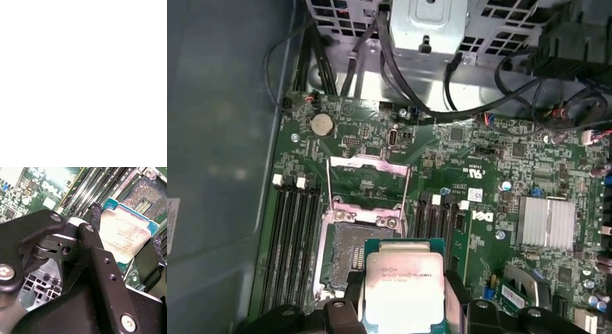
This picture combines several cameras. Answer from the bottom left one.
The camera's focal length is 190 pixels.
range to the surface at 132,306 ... 7 centimeters
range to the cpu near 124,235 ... 14 centimeters
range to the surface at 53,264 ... 32 centimeters
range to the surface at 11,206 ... 25 centimeters
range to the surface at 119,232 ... 14 centimeters
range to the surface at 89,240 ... 10 centimeters
